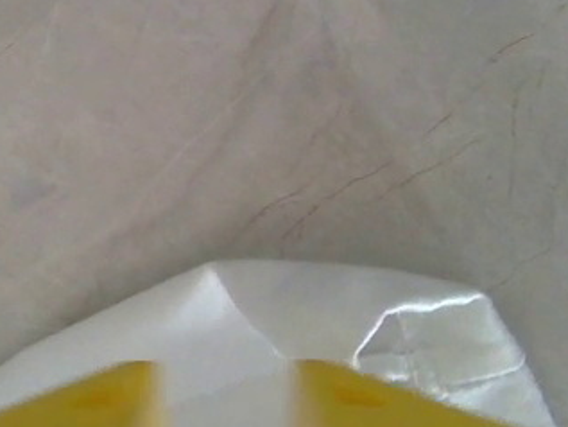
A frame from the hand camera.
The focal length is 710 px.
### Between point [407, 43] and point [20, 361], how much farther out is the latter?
~4.7 centimeters

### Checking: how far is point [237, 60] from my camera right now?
~13.9 centimeters

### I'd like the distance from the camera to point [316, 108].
~13.9 centimeters

